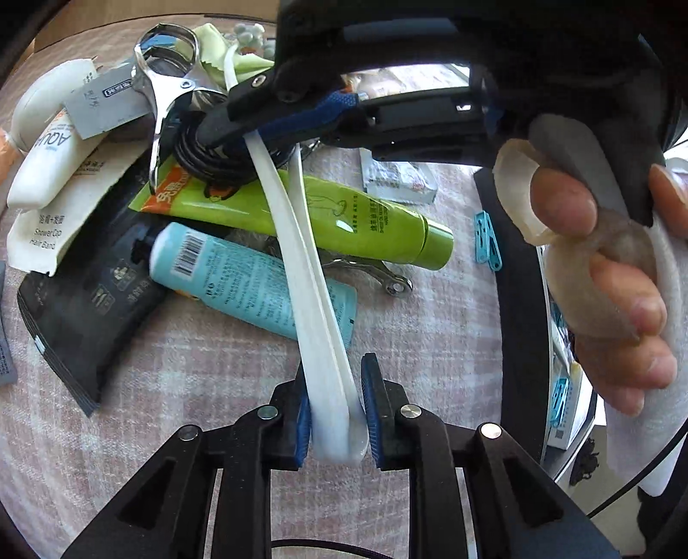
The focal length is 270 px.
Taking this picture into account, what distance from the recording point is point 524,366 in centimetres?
16.9

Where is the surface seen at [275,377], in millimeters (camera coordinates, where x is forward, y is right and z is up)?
(120, -31, -41)

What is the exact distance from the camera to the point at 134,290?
95 millimetres

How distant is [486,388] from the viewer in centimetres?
18.2

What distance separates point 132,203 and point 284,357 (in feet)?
0.36

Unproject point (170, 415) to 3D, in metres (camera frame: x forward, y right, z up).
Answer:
(0.094, -0.079, -0.057)

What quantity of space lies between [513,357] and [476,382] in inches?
1.67

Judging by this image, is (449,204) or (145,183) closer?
(145,183)

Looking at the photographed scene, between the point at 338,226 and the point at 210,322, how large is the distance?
7.8 cm

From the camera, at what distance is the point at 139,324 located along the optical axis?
96 mm

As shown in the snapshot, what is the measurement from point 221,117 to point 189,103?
0.03 meters

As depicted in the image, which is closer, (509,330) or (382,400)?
(382,400)

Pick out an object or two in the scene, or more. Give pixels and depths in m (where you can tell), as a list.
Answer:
- light blue tube [241, 275]: 0.110 m
- white two-pronged massager [300, 266]: 0.088 m
- coiled black cable [202, 163]
- pink checked tablecloth [214, 365]: 0.109 m
- green tube [365, 214]: 0.133 m
- black packet [86, 309]

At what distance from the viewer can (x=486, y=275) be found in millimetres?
209

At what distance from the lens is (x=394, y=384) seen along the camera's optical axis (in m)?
0.09

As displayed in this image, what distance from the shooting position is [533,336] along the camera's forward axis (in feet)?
0.54

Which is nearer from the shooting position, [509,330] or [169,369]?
[169,369]

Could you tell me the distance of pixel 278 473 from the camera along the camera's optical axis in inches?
4.27
